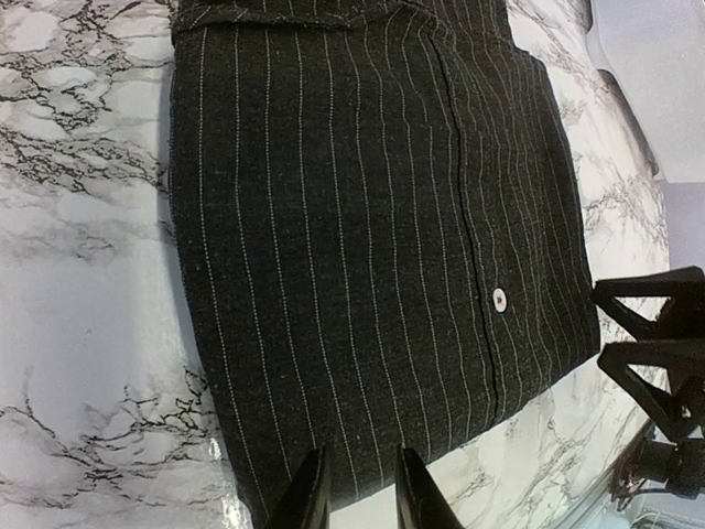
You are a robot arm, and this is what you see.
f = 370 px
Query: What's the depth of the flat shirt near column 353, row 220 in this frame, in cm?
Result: 13.0 centimeters.
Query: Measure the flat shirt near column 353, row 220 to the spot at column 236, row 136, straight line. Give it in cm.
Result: 5.0 centimeters.
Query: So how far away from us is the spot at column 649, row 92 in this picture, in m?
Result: 0.335 meters.
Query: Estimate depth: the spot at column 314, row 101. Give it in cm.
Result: 12.1 centimeters.
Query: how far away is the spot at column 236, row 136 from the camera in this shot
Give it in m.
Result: 0.107 meters.
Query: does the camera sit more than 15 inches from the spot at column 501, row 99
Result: No.
